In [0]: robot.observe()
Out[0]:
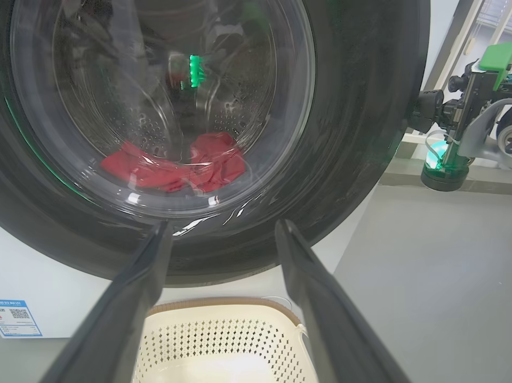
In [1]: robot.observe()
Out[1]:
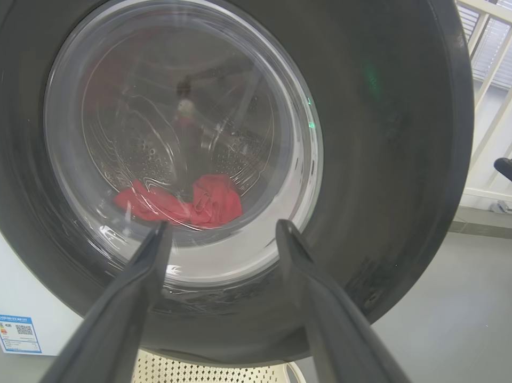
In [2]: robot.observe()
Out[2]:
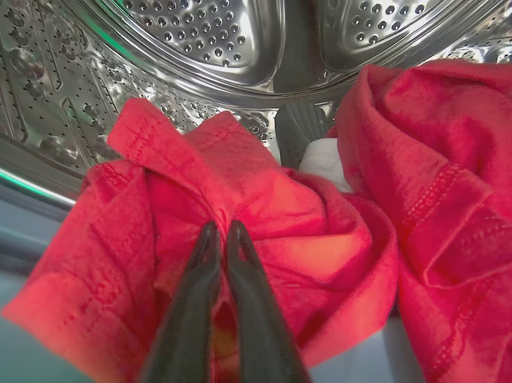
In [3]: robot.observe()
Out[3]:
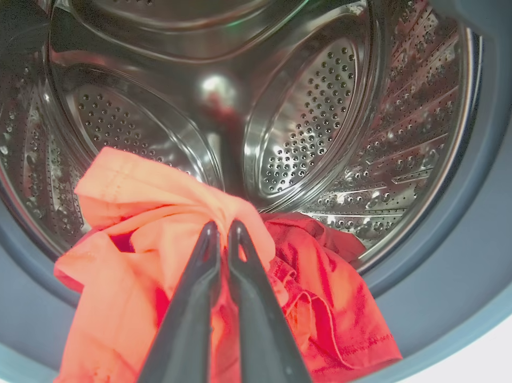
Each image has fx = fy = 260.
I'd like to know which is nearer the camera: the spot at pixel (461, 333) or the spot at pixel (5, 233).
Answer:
The spot at pixel (461, 333).
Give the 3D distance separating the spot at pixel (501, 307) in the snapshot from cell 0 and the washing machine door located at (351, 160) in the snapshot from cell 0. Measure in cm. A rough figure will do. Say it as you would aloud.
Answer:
Eighty-six centimetres.
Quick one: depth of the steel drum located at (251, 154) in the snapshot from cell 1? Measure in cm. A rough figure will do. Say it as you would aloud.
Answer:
Thirty-nine centimetres.
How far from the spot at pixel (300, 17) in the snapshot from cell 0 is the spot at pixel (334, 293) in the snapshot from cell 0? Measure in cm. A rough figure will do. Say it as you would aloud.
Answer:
Twenty-nine centimetres.
